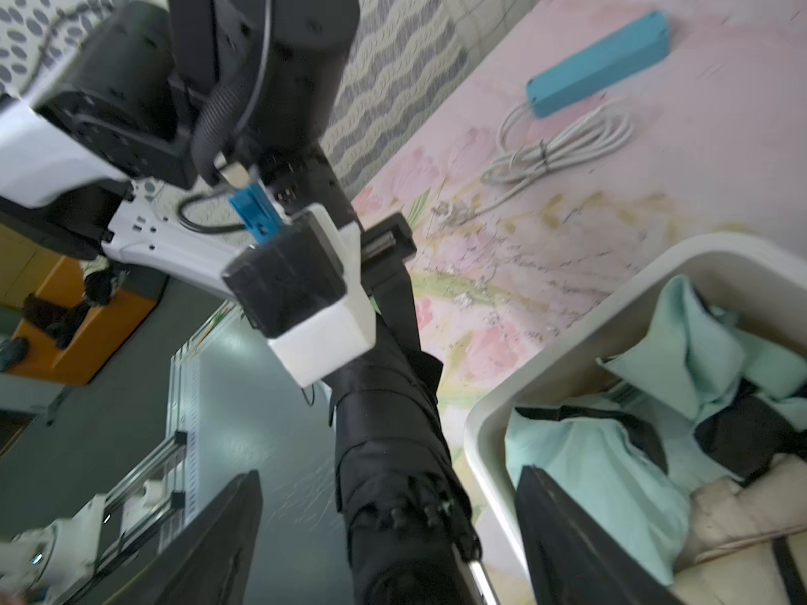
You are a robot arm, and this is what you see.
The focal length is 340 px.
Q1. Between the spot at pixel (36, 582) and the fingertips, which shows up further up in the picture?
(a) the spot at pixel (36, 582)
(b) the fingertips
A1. b

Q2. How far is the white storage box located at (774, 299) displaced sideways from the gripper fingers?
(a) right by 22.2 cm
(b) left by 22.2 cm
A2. a

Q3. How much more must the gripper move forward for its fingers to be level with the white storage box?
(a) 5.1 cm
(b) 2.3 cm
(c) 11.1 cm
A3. c

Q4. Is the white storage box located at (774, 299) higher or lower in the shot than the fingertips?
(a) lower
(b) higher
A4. b

